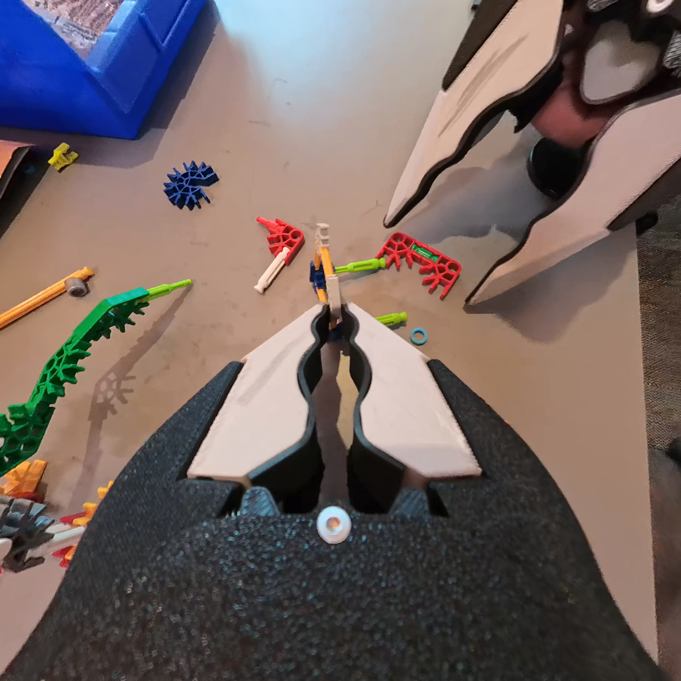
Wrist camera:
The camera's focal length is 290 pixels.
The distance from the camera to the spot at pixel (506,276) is 14.2 cm.
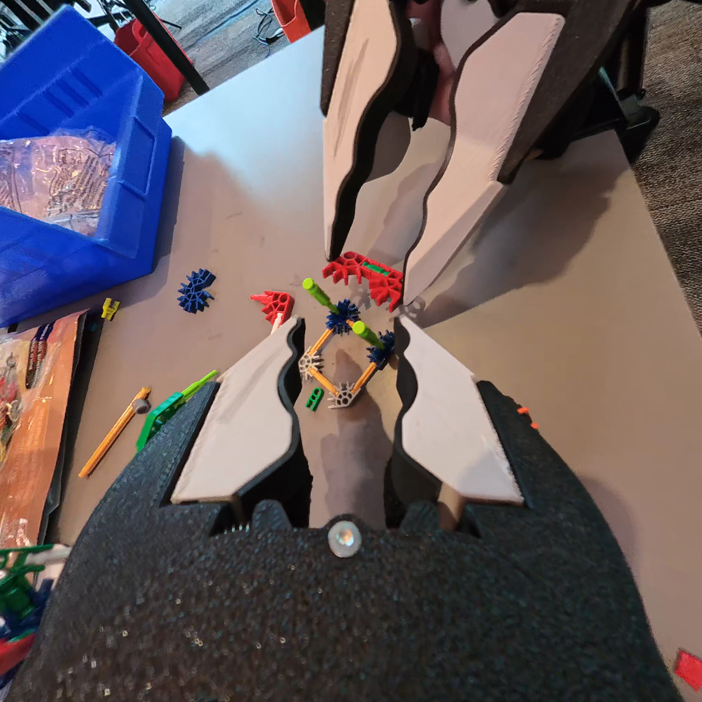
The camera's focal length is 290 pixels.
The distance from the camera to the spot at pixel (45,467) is 24.0 cm.
